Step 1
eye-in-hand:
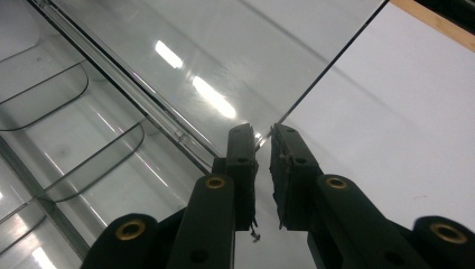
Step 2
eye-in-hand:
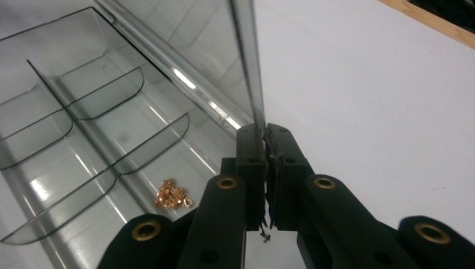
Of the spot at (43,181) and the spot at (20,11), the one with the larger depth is the spot at (20,11).
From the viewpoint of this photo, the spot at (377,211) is 17 cm away.
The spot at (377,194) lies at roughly 18 cm from the camera.
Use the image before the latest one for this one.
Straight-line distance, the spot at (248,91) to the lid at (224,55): 4 cm.
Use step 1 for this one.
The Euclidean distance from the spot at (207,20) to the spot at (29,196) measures 19 cm.
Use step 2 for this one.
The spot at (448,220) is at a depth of 17 cm.
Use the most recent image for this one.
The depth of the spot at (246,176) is 8 cm.
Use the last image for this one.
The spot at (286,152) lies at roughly 8 cm from the camera.
